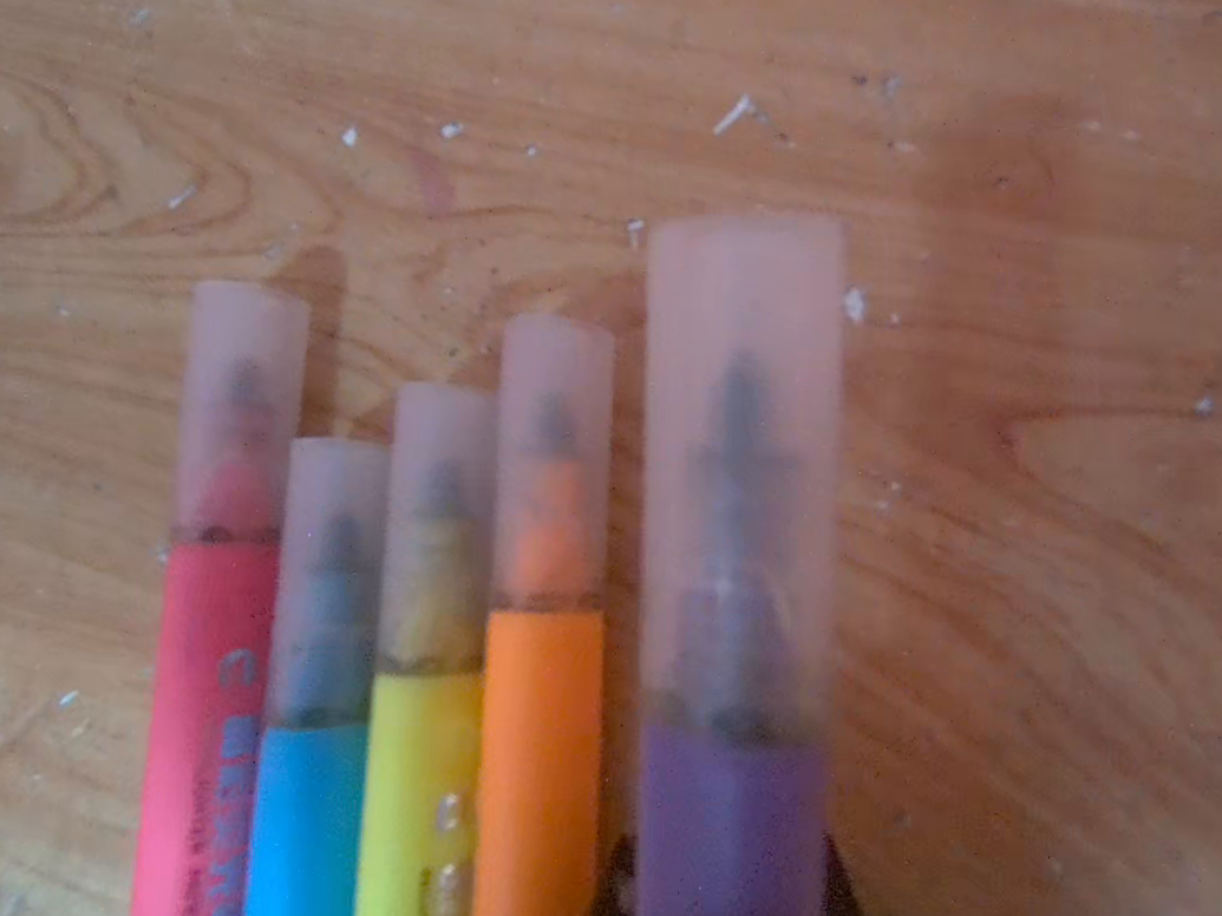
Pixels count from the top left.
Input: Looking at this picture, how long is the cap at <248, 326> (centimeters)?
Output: 3.6 centimeters
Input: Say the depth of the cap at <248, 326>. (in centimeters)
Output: 11.8 centimeters
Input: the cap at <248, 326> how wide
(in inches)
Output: 0.7 inches
